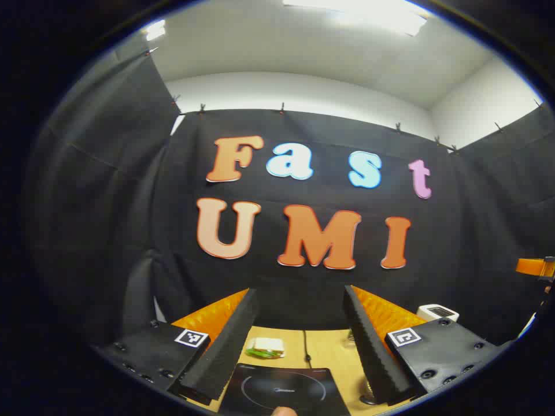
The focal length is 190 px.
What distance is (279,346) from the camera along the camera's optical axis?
0.501 meters

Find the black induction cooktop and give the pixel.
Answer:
[284,389]

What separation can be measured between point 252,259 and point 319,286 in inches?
13.62

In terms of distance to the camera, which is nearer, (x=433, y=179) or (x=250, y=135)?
(x=433, y=179)

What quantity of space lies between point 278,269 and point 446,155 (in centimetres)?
114.0

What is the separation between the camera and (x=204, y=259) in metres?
0.855

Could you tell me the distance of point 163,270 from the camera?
0.820m

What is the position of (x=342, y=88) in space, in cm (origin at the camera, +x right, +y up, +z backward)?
(46.8, 105.9, -108.5)

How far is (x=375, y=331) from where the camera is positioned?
0.066 metres

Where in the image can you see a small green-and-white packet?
[265, 348]

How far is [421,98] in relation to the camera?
89.1cm

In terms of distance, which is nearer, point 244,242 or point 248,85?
point 244,242

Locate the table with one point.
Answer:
[328, 349]

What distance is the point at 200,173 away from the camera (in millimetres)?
924

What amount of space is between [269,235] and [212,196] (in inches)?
14.45

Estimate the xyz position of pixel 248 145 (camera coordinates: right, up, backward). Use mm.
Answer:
(-161, 374, -919)

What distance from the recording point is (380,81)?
3.263 feet

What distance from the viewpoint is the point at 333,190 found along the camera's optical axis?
0.820m

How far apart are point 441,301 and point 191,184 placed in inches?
58.39

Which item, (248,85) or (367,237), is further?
(248,85)
